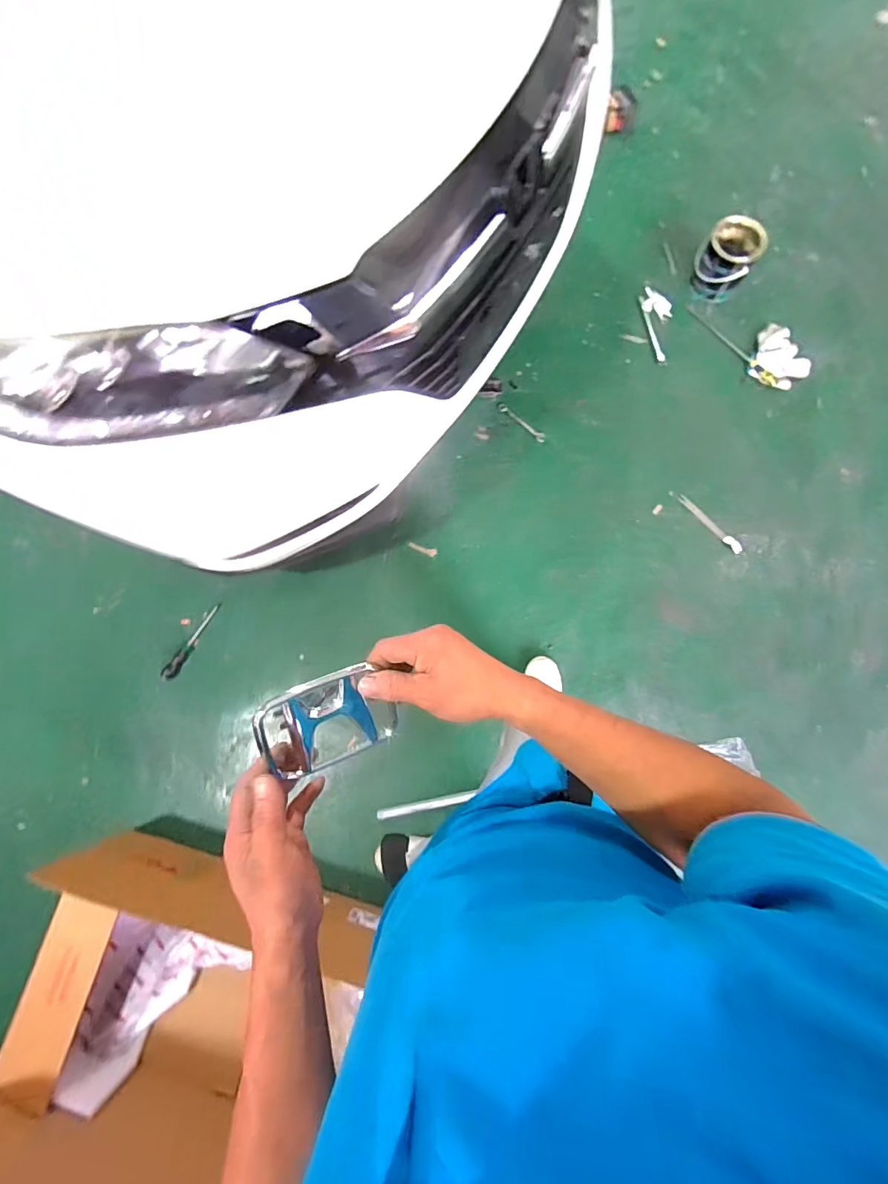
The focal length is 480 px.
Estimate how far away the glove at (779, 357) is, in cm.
151.8
